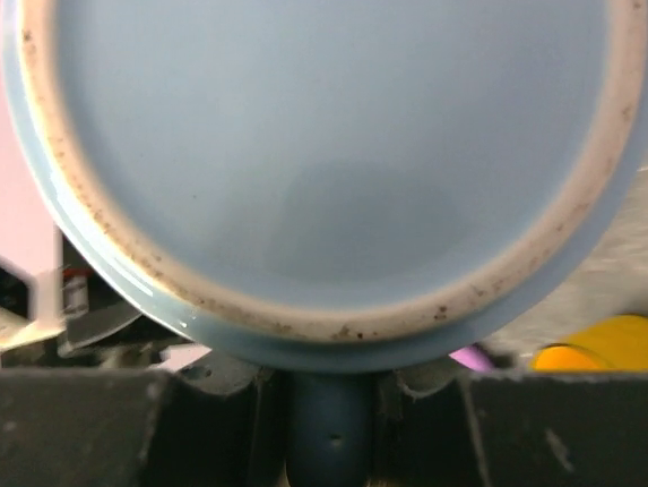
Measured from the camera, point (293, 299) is 2.6 inches away.
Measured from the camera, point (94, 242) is 2.7 inches away.
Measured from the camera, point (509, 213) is 2.6 inches away.
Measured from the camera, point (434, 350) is 2.8 inches away.
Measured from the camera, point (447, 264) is 2.6 inches away.
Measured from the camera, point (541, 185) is 2.6 inches away.
